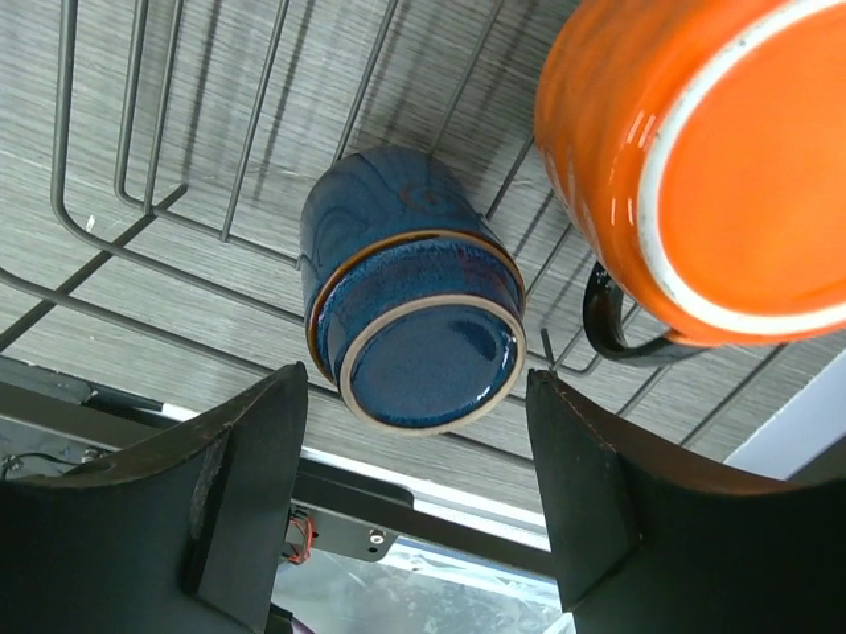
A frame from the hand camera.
Prompt: Judging by the picture, is the gripper right of the orange mug or left of it?
Response: left

Prompt: left or right: which way does the orange mug go to reach the cup?
Response: left

Prompt: Considering only the image's vertical axis, to reach the cup, which way does the orange mug need to move?
Response: down

